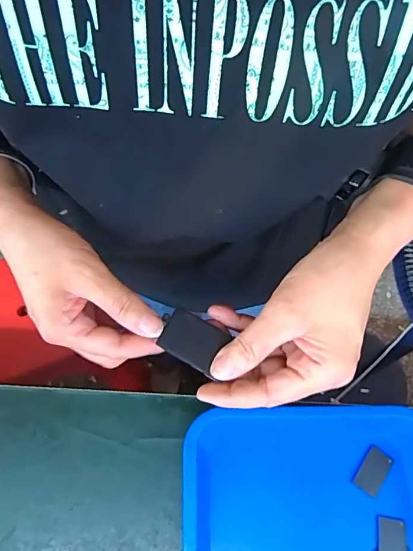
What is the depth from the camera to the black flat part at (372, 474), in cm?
47.3
